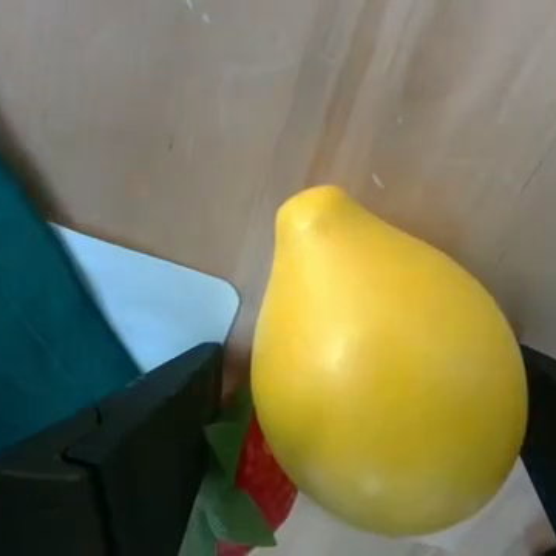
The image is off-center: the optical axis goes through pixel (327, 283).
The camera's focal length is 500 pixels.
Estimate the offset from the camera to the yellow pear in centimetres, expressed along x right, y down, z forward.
0.9, 1.6, 7.5
